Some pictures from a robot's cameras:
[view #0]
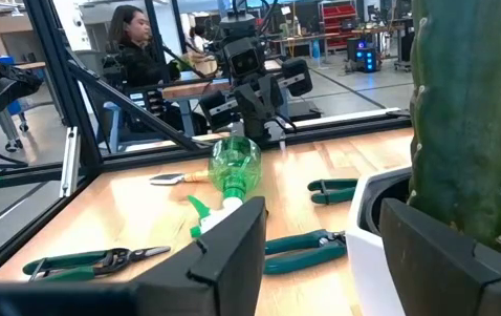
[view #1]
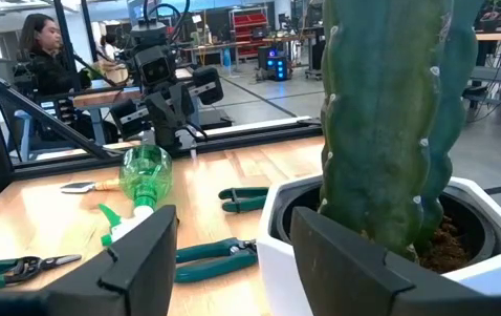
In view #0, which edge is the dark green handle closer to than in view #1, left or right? Right.
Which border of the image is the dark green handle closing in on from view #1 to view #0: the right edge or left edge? Right edge.
